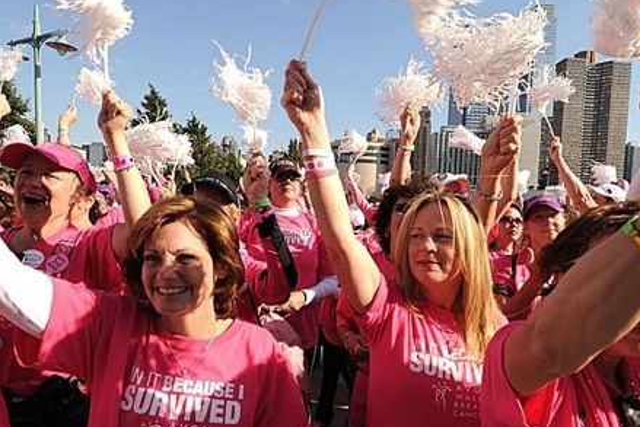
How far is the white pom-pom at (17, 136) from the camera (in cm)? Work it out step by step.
Edges: (1, 139), (30, 139)
True span ≈ 32.5 cm
Span in pixels = 30 - 1 = 29 px
Focal length ≈ 500 px
Depth = focal length × true span / span in pixels = 500 × 32.5 / 29 = 560.3 cm
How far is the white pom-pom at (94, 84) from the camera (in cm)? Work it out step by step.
Edges: (100, 70), (82, 100)
True span ≈ 18.8 cm
Span in pixels = √((100 - 82)² + (100 - 70)²) = 35 px
Depth = focal length × true span / span in pixels = 500 × 18.8 / 35 = 268.6 cm
